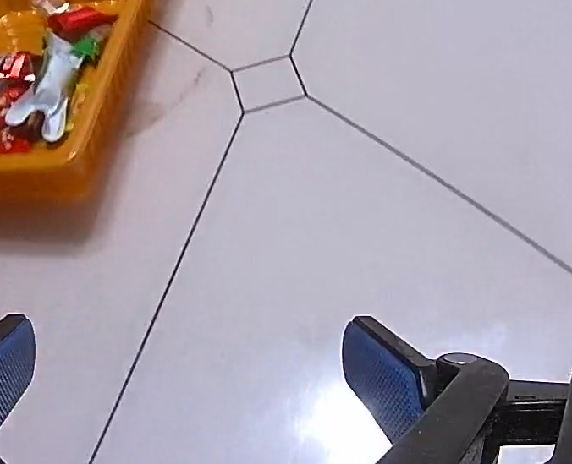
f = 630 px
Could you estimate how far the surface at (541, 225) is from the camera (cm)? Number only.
34.7
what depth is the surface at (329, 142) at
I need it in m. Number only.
0.401
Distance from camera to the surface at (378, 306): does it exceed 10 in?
Yes
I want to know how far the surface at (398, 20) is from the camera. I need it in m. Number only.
0.458
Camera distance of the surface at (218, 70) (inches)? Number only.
17.8
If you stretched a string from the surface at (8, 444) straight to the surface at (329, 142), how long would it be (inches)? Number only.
10.5
